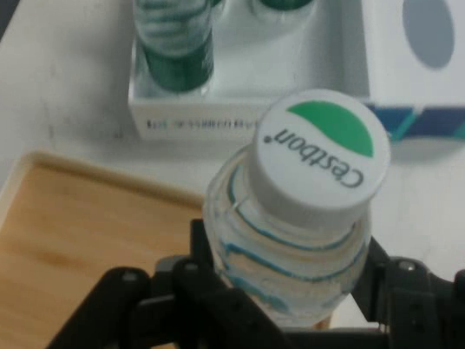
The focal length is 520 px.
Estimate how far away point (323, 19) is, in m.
0.519
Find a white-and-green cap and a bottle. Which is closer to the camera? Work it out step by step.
White-and-green cap: at (317, 161), depth: about 12.0 cm
Bottle: at (171, 3), depth: about 36.7 cm
Compare the depths: 12.0 < 36.7
Closer to the camera: white-and-green cap
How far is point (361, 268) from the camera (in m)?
0.153
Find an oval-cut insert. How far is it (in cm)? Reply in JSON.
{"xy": [427, 15], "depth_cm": 43.6}
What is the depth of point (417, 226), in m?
0.444
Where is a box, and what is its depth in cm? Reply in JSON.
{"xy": [362, 47], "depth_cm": 43.2}
